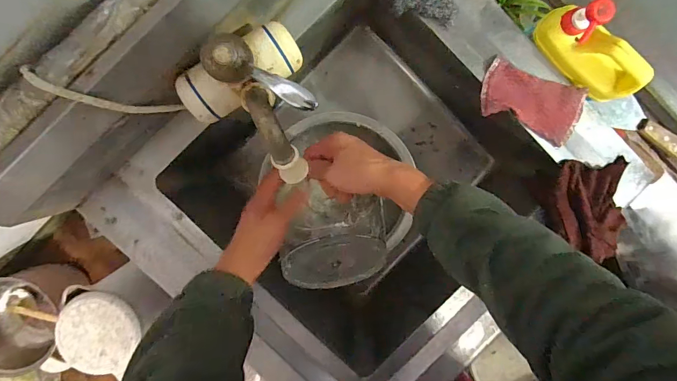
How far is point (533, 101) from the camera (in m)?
0.517
